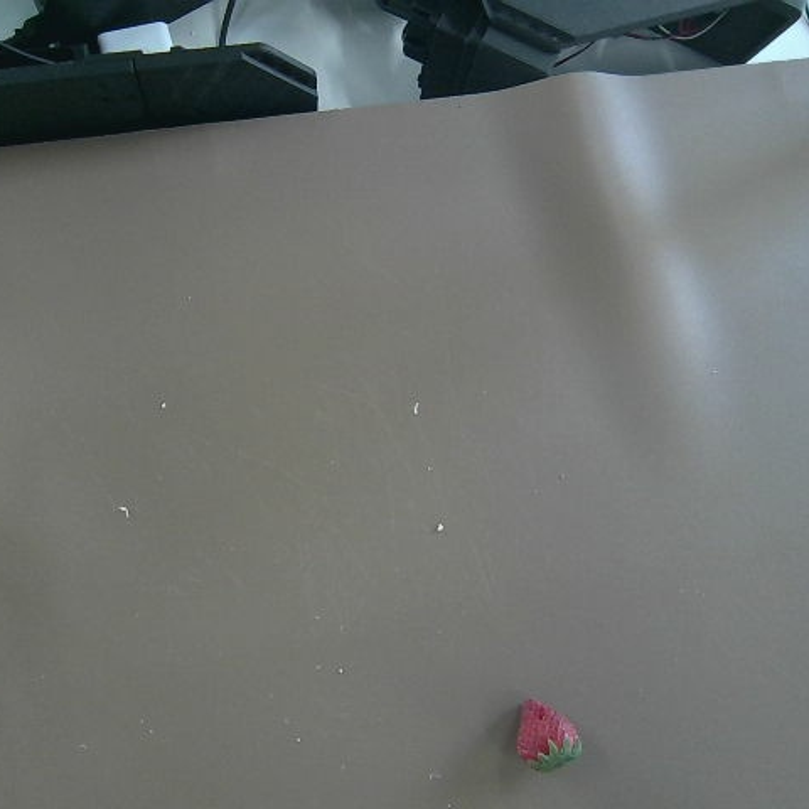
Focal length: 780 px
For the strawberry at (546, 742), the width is 3.2 cm.
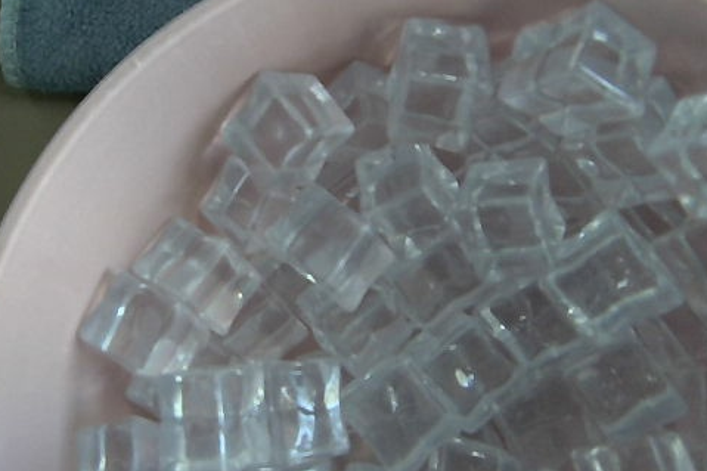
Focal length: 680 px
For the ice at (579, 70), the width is 3.1 cm.
